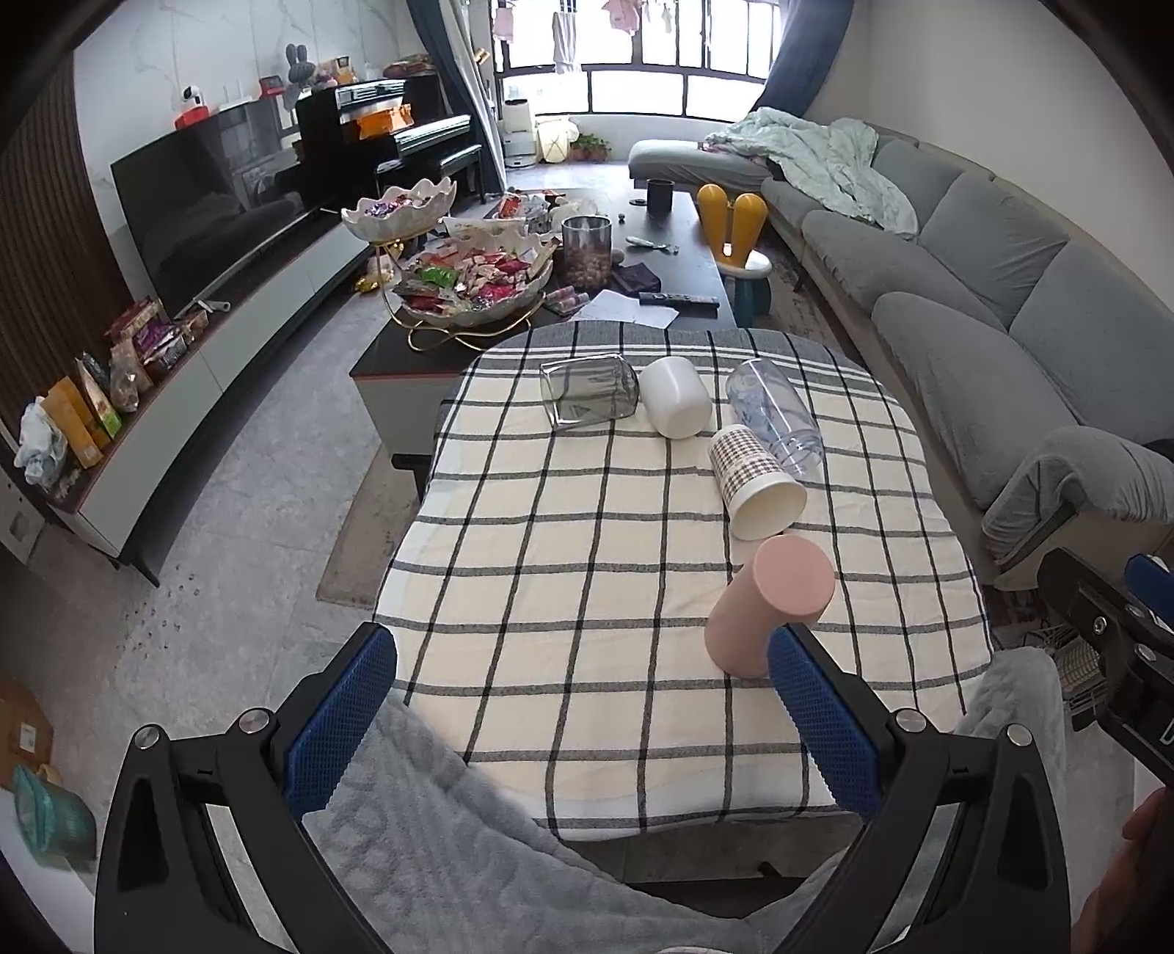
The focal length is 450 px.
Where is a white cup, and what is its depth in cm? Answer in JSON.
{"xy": [676, 408], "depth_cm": 42.8}
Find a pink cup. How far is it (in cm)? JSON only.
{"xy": [767, 605], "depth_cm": 24.4}
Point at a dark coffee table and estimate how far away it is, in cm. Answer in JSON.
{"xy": [690, 273], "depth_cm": 91.1}
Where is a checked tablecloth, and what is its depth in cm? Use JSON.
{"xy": [573, 557], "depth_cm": 38.7}
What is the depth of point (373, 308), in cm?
174.0
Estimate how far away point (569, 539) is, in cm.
39.8
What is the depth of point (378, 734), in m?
0.27
